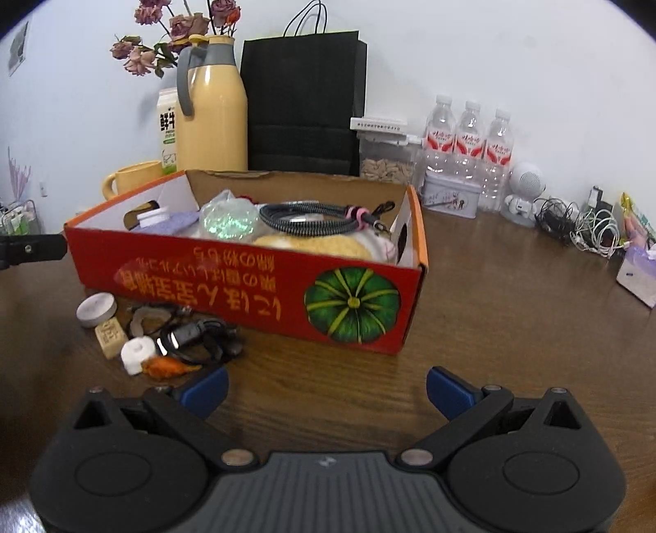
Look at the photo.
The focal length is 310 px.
For this image, determine the depth of the metal tin located at (451, 197). Answer: Estimated at 19.4 in.
what is distance of the white roll located at (137, 353) to the camera Answer: 6.8 in.
For this image, determine the depth of the seed jar located at (387, 160). Answer: About 19.8 in.
Where along the depth axis is the round white tin located at (96, 310), counting from the camera? Answer: About 8.2 in from the camera.
Where along the depth axis is the tan block located at (110, 338), counting from the camera? Answer: Looks like 7.1 in.
In this picture, how far from the camera is the spot at pixel (509, 270)? Answer: Roughly 13.3 in from the viewpoint.
